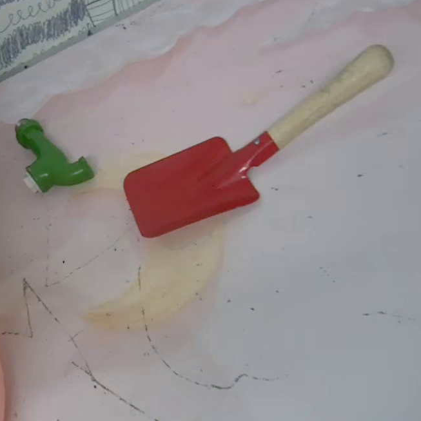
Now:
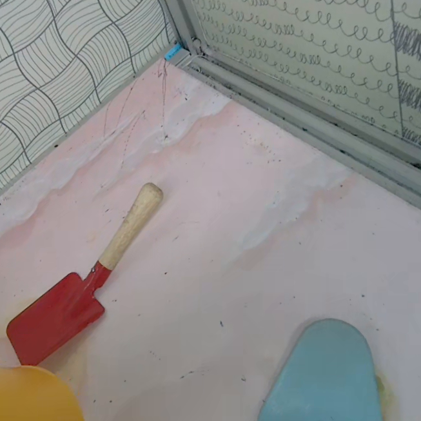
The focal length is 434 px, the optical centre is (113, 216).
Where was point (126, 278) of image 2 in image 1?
[296, 165]
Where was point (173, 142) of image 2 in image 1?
[398, 3]
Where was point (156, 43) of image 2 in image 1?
out of view
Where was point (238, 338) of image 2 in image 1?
out of view
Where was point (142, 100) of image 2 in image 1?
out of view
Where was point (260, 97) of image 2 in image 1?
out of view
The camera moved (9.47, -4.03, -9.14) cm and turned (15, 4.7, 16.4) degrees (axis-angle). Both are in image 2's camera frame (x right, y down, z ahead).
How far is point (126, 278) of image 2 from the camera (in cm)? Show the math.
Match in image 1: (296, 165)
Lens distortion: small, but non-square pixels can throw off triangulation
Depth by eye ≈ 43.1 cm
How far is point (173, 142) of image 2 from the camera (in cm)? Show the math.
Match in image 1: (398, 3)
Lens distortion: small, but non-square pixels can throw off triangulation
Depth by eye ≈ 50.9 cm
